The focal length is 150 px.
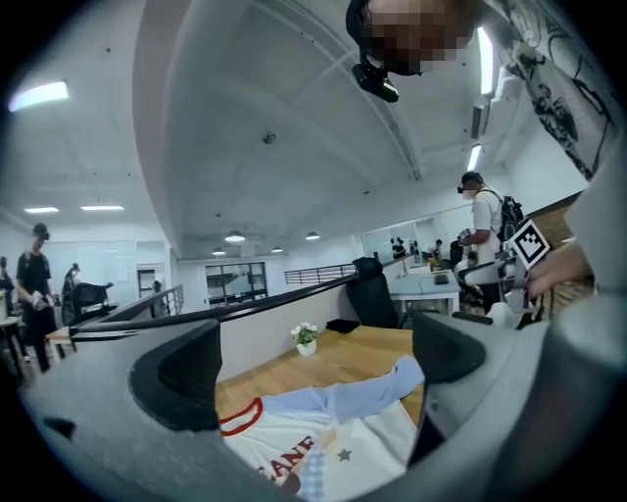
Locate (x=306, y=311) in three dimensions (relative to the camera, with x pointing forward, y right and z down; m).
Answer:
(0.769, -0.066, 0.349)

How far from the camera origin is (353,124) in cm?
224.4

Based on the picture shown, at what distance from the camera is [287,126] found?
215.5 cm

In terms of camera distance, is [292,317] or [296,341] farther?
[292,317]

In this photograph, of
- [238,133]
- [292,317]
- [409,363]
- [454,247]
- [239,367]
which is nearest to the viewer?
[409,363]

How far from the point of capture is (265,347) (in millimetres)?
560

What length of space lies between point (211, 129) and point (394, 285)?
3.636 meters

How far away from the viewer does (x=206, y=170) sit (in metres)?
2.564

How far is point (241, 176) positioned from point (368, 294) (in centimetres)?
370.2

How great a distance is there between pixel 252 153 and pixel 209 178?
4.231 ft

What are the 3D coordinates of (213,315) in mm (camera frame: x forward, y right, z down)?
(485, -417, 269)

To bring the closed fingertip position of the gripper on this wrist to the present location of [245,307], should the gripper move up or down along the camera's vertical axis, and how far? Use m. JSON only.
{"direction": "down", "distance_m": 0.213}

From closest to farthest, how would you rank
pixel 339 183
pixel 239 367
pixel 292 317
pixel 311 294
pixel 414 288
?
pixel 239 367 < pixel 292 317 < pixel 311 294 < pixel 414 288 < pixel 339 183

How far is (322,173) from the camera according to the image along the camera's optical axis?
3.676 meters

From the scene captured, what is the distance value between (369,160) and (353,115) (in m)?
1.508

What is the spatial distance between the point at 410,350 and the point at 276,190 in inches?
175.68

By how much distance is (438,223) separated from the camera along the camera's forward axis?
3.977 meters

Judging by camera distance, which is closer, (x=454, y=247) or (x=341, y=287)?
(x=341, y=287)

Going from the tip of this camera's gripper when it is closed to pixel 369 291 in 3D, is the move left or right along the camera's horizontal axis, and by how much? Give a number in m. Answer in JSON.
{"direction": "right", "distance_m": 0.381}

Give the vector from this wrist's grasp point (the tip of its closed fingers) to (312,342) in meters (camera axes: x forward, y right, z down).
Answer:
(0.482, -0.036, 0.371)

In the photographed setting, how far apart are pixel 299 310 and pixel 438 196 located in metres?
5.274

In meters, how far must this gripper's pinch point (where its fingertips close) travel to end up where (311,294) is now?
0.743

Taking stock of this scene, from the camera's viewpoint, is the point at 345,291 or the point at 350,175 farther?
the point at 350,175

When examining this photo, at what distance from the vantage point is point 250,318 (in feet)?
1.802

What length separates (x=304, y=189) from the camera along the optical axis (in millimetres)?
4296

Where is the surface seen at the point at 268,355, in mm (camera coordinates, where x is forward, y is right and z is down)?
(562, -222, 487)

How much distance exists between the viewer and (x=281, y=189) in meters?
4.070
